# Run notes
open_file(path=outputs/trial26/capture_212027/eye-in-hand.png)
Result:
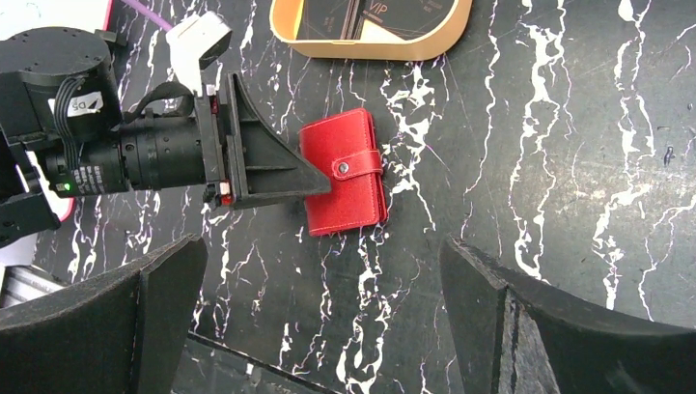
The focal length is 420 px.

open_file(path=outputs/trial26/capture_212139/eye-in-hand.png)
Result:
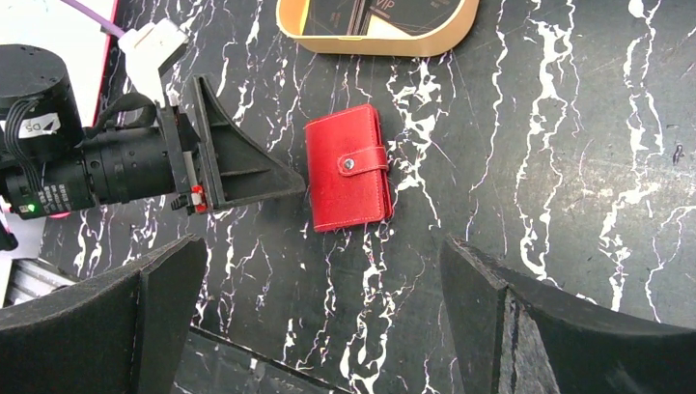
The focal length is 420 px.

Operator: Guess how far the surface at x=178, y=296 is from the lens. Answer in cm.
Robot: 12
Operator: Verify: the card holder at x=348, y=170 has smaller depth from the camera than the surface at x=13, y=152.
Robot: No
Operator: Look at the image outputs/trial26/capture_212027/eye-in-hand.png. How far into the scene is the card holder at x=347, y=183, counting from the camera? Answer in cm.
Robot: 37
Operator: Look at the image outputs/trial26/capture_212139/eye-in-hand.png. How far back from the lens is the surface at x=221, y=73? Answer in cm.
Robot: 50
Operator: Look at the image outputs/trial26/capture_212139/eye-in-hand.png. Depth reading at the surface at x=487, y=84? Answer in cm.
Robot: 34
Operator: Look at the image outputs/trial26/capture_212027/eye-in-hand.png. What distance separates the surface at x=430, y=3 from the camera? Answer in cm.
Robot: 37
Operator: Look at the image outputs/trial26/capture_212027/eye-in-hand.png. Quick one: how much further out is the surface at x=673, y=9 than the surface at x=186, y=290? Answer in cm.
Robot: 16
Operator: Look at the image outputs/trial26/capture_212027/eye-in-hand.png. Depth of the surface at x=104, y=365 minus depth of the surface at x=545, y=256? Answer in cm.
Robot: -22
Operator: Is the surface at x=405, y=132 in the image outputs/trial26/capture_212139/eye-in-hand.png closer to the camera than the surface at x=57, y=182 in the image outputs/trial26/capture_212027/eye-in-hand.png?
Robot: No
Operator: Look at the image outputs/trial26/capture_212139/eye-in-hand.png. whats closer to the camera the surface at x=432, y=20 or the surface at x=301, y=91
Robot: surface at x=432, y=20
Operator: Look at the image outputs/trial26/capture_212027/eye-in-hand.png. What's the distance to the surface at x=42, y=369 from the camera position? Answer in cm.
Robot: 7
